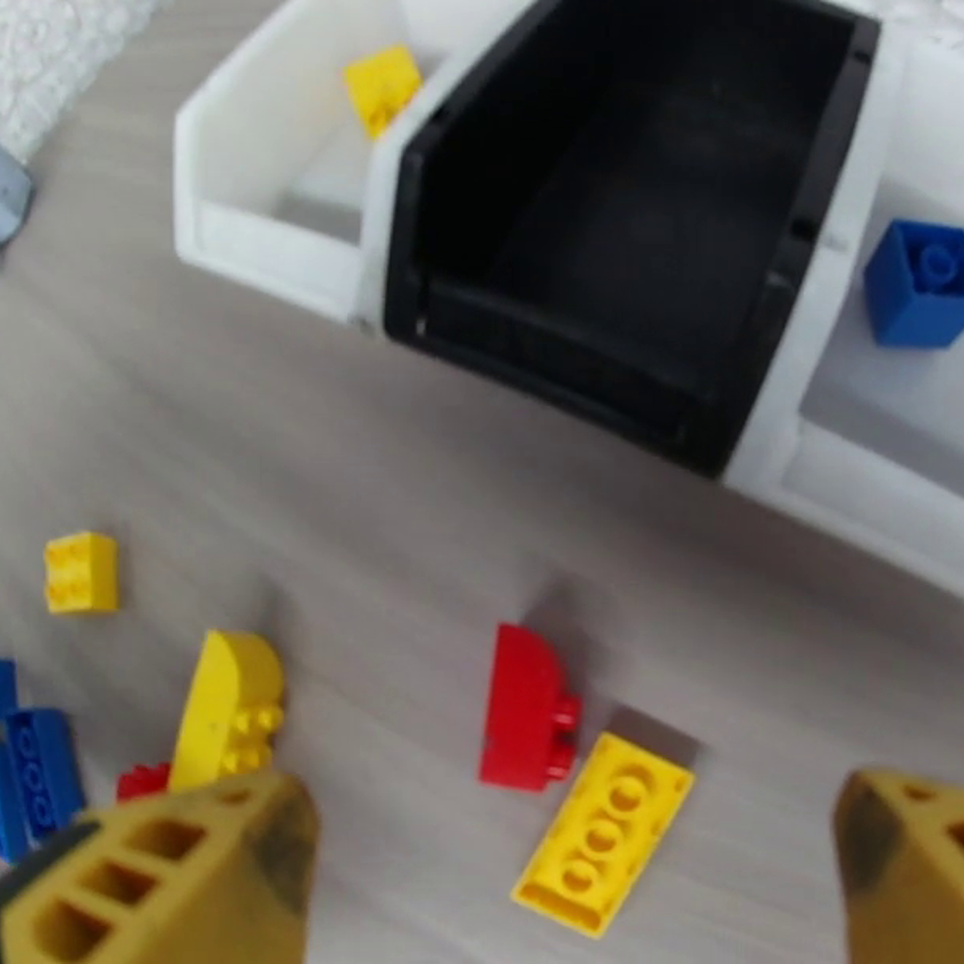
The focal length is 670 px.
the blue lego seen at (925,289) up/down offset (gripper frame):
0.055 metres up
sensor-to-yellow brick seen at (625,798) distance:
0.189 metres
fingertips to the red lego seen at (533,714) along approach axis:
0.072 metres
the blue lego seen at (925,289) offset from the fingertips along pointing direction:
0.145 metres
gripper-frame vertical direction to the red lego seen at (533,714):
down
